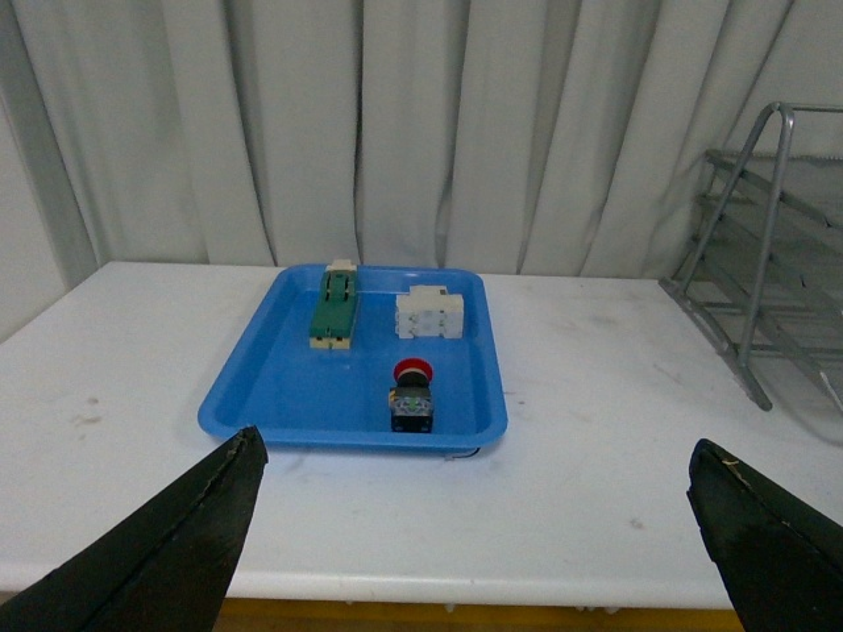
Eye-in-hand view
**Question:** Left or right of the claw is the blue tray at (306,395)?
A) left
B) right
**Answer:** A)

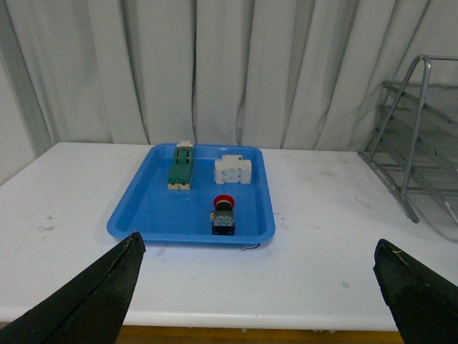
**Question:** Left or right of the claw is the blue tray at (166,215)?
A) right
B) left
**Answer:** B)

